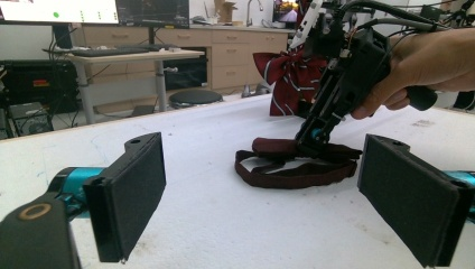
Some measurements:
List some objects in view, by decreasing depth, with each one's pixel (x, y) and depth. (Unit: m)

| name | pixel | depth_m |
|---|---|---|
| wooden drawer cabinet | [261, 42] | 3.210 |
| wooden drawer cabinet | [232, 75] | 3.107 |
| wooden drawer cabinet | [222, 54] | 2.904 |
| wooden drawer cabinet | [219, 36] | 2.791 |
| wooden drawer cabinet | [180, 37] | 2.496 |
| wooden drawer cabinet | [85, 36] | 2.006 |
| wooden drawer cabinet | [92, 71] | 1.926 |
| white desk | [157, 57] | 1.423 |
| black round stool | [188, 98] | 1.378 |
| dark red striped bow | [296, 77] | 0.406 |
| dark red fabric strap | [337, 163] | 0.261 |
| white desk | [206, 216] | 0.190 |

